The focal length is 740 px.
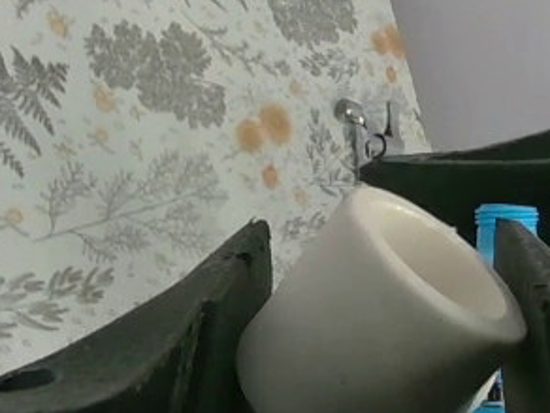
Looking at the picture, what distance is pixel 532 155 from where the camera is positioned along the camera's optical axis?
0.283 meters

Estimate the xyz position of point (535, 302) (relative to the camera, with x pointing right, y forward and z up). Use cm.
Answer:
(3.7, 10.2, -1.4)

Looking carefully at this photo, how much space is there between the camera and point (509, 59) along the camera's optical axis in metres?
0.848

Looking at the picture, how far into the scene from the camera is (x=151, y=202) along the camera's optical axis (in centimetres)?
54.7

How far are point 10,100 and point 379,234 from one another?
426 millimetres

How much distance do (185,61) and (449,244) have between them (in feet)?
1.675

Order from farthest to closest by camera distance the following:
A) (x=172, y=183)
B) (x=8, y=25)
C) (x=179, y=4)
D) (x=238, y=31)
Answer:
(x=238, y=31)
(x=179, y=4)
(x=172, y=183)
(x=8, y=25)

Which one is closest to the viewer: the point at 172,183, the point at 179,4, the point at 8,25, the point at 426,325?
the point at 426,325

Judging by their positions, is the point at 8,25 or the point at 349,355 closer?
the point at 349,355

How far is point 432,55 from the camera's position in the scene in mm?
912

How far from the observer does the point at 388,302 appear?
100 millimetres

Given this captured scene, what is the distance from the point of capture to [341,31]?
0.791m

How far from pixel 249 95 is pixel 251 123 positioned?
0.088 feet

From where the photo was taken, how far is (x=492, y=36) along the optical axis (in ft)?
2.820

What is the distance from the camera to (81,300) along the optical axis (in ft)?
1.602

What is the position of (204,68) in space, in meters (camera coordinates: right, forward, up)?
(-0.057, 0.620, 0.114)

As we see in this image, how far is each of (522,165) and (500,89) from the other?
619 millimetres

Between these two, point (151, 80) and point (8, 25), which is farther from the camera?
point (151, 80)

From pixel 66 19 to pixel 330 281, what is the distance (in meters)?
0.473

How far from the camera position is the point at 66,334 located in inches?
18.74

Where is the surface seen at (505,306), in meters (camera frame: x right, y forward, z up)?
(0.037, 0.116, -0.016)

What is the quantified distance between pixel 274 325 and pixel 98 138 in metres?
0.437

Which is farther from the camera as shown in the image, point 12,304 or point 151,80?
point 151,80
